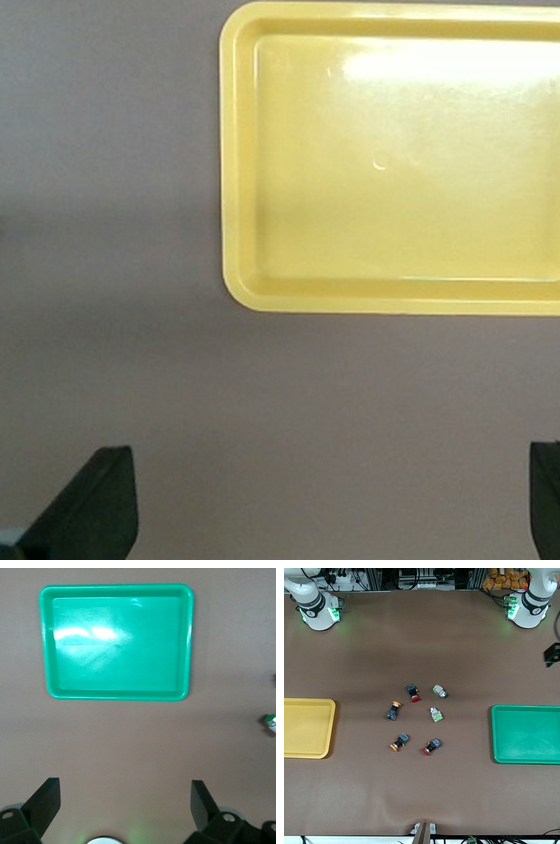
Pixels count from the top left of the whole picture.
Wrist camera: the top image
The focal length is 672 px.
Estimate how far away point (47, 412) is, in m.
0.627
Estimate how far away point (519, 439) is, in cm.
63.0
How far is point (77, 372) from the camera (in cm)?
62.2
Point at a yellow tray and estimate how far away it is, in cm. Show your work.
Location: (417, 158)
Edges: (414, 314), (420, 5)
Apparent span = √((420 - 414)² + (314 - 5)²) = 309 px
True span ≈ 26.4 cm
Distance = focal length · true span / apparent span = 672 · 26.4 / 309 = 57.4 cm
